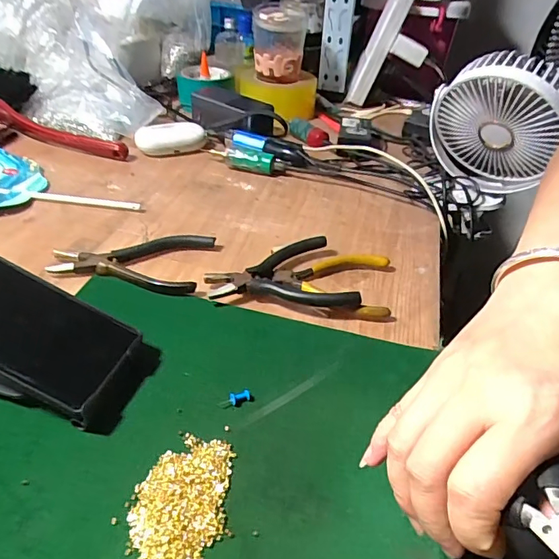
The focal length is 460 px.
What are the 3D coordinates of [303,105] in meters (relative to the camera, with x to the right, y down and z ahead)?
(0.040, -0.289, 0.765)

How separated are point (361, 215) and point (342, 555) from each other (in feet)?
1.168

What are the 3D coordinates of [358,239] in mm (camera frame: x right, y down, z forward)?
(82, -42, 479)

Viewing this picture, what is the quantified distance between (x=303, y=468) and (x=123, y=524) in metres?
0.107

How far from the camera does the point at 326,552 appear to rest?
0.250 m

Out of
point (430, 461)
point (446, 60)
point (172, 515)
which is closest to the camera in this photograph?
point (430, 461)

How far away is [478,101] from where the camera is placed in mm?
500

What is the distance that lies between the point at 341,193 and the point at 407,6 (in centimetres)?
37.5

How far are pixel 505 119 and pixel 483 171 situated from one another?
0.307ft

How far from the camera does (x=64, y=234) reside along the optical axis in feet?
1.532

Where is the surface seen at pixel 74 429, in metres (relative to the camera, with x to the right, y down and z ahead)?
(-0.132, 0.097, 0.298)

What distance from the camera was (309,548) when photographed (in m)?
0.251

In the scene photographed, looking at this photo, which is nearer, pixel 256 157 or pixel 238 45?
pixel 256 157

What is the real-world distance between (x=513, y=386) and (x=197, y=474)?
0.612 feet

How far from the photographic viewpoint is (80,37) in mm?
608

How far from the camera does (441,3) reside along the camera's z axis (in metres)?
0.778

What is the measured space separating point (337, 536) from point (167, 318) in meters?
0.207

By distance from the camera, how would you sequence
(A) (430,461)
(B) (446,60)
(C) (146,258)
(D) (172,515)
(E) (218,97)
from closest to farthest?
(A) (430,461), (D) (172,515), (C) (146,258), (E) (218,97), (B) (446,60)

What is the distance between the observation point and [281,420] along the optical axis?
313 mm

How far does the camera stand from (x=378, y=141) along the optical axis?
0.702 m

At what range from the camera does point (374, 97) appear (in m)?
0.809

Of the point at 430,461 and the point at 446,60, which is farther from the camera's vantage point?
the point at 446,60

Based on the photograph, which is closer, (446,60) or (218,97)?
(218,97)
